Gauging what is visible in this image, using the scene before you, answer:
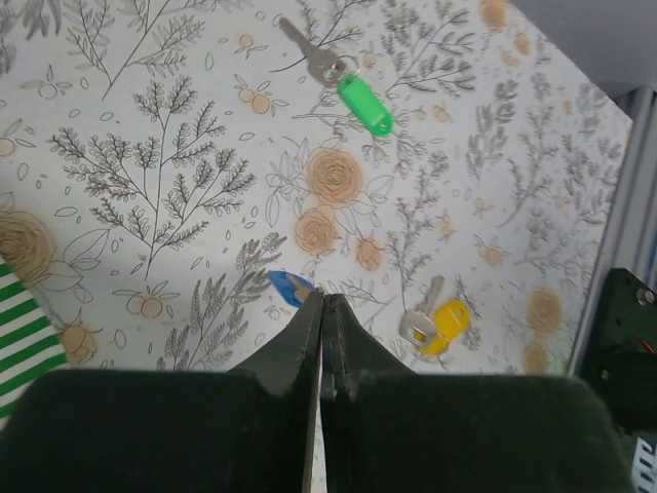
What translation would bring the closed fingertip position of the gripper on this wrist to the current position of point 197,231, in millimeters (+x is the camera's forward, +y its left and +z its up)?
(78, 72, 30)

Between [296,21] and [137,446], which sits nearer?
[137,446]

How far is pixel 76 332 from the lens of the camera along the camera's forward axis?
198mm

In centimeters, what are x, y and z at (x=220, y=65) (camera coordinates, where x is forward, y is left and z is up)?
(24.5, 6.9, 11.6)

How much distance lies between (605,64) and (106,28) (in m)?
0.469

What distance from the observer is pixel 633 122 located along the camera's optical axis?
40.8cm

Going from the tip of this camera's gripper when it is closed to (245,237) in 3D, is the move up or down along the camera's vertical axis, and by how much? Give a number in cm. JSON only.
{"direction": "up", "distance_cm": 2.7}

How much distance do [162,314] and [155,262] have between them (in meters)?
0.029

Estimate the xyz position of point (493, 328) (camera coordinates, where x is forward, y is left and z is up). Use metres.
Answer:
(0.299, -0.122, -0.057)

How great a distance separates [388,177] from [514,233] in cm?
12.1

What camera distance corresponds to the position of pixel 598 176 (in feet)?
1.217

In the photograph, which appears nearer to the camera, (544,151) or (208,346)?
(208,346)

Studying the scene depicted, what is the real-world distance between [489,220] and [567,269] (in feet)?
0.300

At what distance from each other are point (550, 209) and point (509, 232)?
55 millimetres

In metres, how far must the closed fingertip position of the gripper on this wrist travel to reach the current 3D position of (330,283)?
0.104

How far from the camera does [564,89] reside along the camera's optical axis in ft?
1.210

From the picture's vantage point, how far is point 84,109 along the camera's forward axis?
213 mm

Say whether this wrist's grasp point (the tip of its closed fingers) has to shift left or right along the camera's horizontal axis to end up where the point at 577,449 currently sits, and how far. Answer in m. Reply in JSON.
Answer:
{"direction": "right", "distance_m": 0.022}

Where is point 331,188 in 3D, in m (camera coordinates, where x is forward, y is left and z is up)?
(0.263, 0.000, 0.042)

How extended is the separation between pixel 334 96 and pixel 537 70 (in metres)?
0.212

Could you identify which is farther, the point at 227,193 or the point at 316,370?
the point at 227,193

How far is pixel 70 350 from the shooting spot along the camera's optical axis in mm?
196

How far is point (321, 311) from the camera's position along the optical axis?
11.9 centimetres

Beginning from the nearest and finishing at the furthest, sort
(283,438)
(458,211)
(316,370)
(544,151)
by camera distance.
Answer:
(283,438) < (316,370) < (458,211) < (544,151)

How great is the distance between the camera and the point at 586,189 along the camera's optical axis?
362 millimetres

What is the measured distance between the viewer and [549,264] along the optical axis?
33.1cm

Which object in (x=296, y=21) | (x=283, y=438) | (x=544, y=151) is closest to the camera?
(x=283, y=438)
